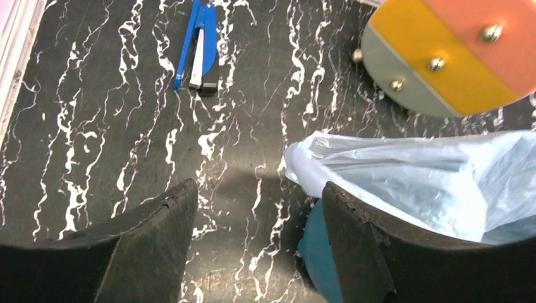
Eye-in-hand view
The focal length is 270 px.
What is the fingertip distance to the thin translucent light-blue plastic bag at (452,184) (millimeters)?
137 millimeters from the fingertips.

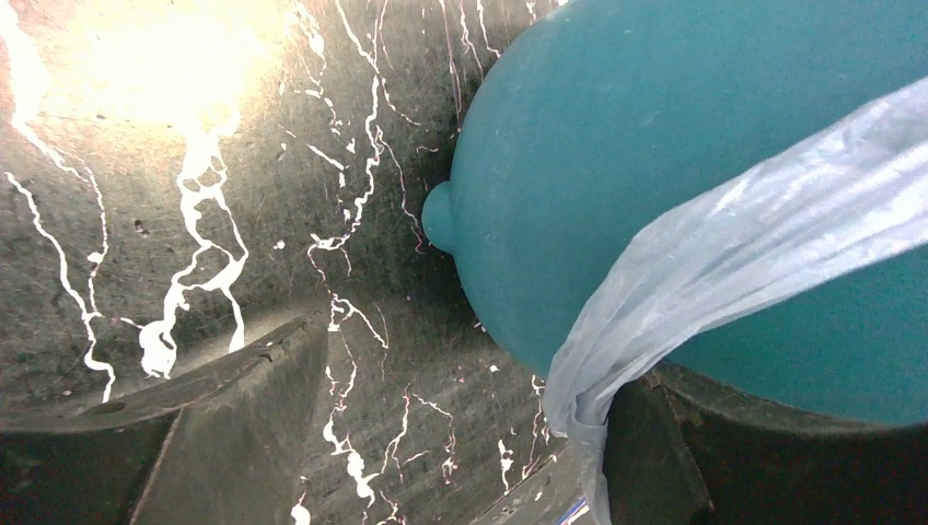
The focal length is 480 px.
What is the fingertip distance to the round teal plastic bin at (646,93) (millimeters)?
88 millimeters from the fingertips.

